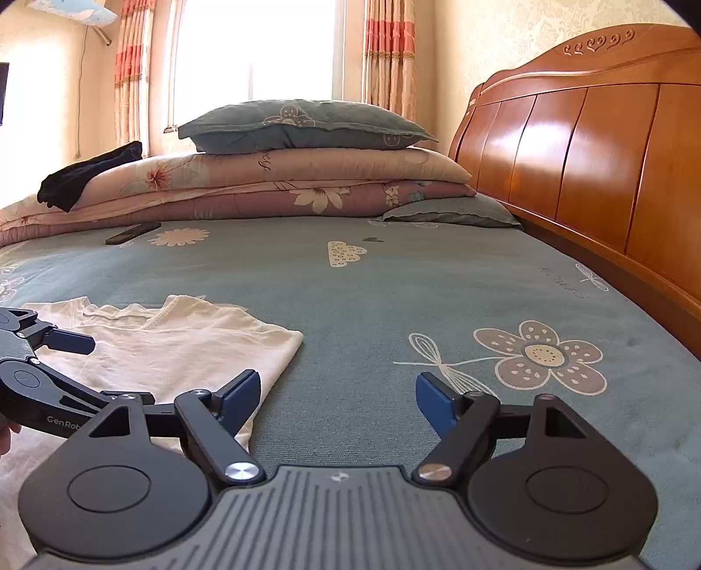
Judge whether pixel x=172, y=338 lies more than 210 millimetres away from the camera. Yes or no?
Yes
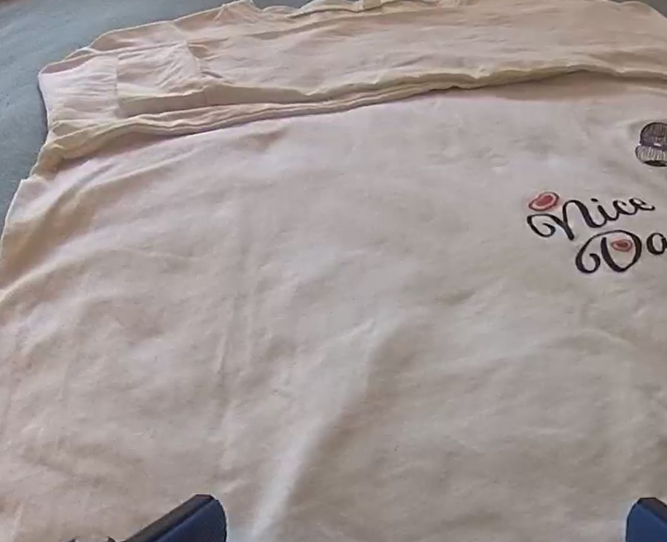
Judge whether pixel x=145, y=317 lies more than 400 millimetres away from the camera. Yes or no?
No
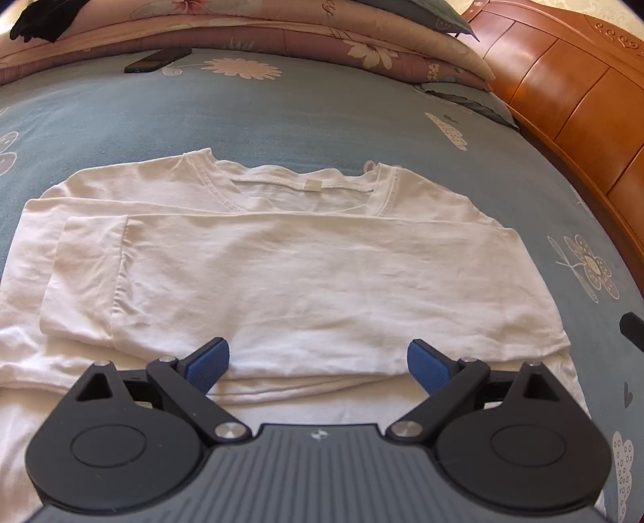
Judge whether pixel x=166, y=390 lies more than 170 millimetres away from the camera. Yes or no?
No
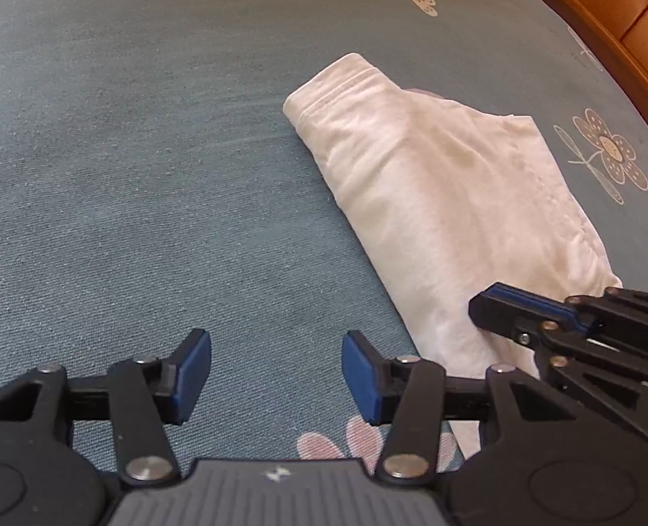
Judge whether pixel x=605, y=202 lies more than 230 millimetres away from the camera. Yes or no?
Yes
